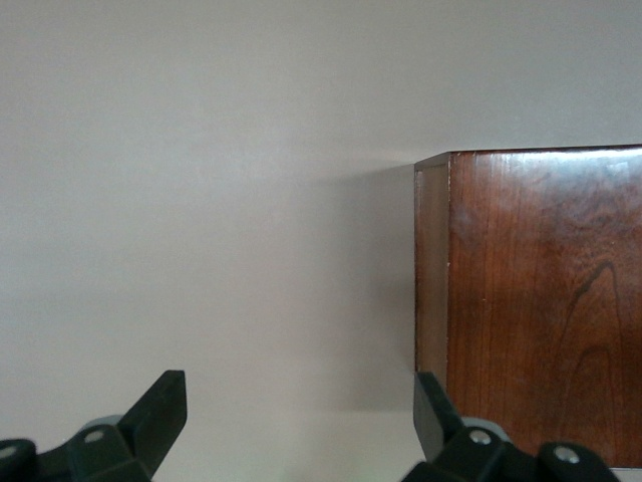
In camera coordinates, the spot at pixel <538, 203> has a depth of 383 millimetres.
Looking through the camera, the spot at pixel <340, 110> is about 585 millimetres away.
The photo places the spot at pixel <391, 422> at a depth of 652 millimetres.
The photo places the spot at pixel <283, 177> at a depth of 605 millimetres.
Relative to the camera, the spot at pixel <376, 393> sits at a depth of 646 millimetres.
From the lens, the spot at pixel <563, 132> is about 569 millimetres away.
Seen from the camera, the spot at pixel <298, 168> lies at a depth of 602 millimetres.
